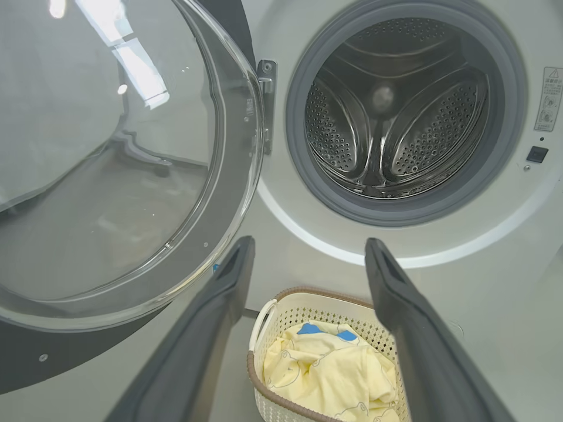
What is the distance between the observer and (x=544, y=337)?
680 mm

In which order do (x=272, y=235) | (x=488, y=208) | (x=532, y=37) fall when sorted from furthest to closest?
(x=272, y=235)
(x=488, y=208)
(x=532, y=37)

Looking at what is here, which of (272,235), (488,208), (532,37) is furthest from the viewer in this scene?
(272,235)

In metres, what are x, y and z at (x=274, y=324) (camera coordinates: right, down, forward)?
(-0.014, 0.221, 0.550)

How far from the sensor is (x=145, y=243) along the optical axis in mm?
338

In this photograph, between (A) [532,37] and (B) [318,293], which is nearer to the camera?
(A) [532,37]

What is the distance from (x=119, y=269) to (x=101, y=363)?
1.240ft

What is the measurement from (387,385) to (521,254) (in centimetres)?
31.8

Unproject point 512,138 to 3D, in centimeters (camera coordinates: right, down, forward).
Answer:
(33.2, -10.5, 38.0)

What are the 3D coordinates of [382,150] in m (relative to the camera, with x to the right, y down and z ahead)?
(0.173, -0.104, 0.481)

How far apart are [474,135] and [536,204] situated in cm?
14.3

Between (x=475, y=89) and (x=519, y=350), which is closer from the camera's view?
(x=475, y=89)

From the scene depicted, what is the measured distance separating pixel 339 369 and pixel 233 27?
1.719ft

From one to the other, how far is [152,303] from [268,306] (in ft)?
0.852

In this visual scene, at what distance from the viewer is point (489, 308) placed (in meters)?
0.495

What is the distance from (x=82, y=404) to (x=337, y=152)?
62.7 centimetres

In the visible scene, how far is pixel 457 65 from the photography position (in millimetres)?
382

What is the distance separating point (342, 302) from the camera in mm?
566

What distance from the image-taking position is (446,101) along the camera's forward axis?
1.356 ft

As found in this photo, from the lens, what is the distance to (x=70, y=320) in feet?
0.664

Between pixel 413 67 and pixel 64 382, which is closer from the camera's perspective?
pixel 413 67

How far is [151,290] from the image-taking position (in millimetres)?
301

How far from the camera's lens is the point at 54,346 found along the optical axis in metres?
0.276
